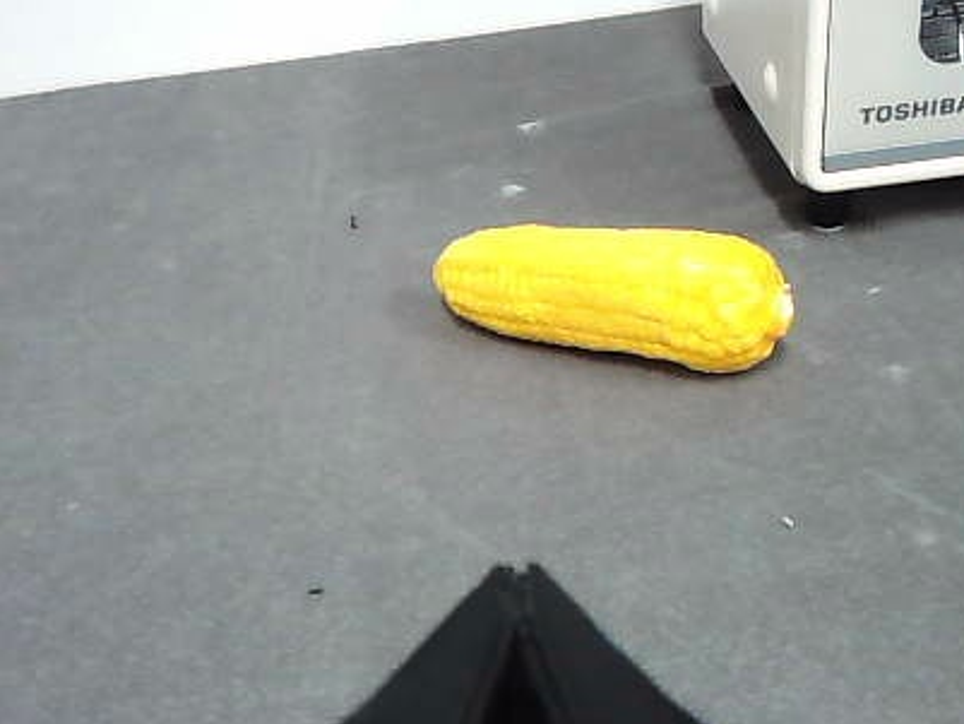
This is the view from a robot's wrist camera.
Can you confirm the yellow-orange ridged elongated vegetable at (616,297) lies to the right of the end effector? Yep
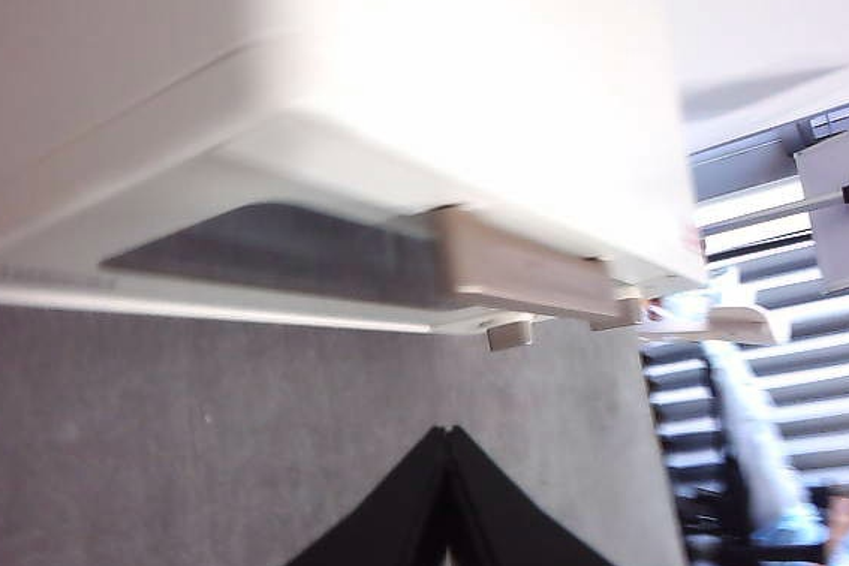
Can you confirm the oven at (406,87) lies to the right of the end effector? Nope
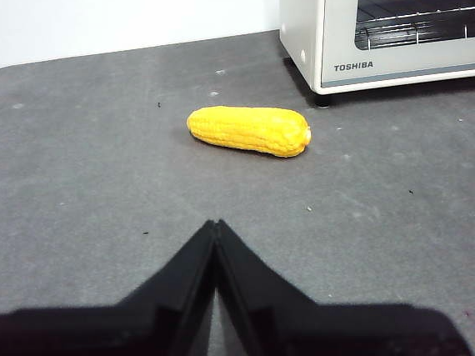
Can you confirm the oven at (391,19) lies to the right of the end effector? Yep
